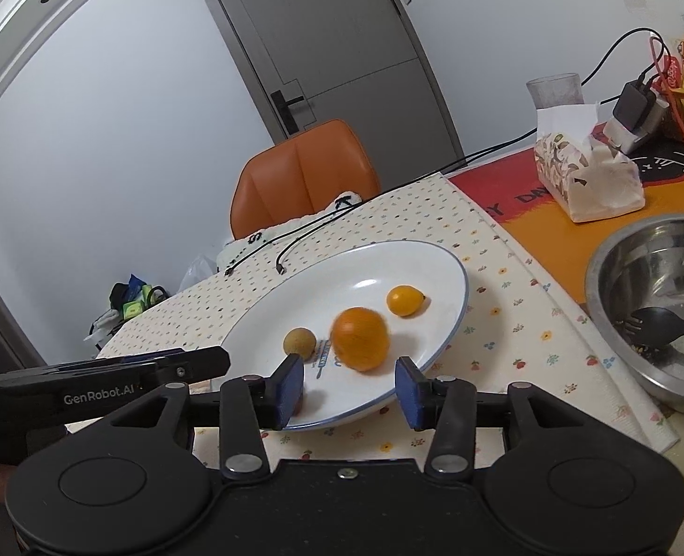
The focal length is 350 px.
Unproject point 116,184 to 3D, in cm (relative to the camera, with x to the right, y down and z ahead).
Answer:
(-128.8, -53.1, 165.4)

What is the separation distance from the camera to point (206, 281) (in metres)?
0.62

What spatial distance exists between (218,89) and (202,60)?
0.20m

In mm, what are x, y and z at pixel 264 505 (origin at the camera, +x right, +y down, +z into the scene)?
(-13, 36, 47)

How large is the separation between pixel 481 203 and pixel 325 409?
0.32m

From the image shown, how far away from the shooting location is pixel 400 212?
486mm

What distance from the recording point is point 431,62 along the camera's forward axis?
1456 millimetres

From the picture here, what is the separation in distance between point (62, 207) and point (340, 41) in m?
1.90

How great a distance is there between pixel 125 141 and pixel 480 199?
6.241 ft

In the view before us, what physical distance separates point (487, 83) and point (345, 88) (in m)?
0.73

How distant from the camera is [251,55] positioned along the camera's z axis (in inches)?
56.41

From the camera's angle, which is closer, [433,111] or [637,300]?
[637,300]

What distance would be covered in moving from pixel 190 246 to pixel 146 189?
0.42m

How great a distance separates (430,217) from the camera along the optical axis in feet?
1.40

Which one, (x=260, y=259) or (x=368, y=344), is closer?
(x=368, y=344)

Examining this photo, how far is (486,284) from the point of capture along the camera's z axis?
263 millimetres

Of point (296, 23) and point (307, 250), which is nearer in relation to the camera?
point (307, 250)

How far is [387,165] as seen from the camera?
1721 mm

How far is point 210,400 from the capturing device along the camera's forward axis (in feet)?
0.29

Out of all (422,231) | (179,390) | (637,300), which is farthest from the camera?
(422,231)

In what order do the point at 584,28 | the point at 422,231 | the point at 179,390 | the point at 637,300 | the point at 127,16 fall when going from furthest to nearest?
the point at 127,16 > the point at 584,28 > the point at 422,231 > the point at 637,300 > the point at 179,390

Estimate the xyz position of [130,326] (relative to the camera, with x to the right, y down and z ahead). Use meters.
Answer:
(-0.432, 0.099, 0.620)

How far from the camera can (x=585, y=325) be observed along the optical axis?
0.576 ft
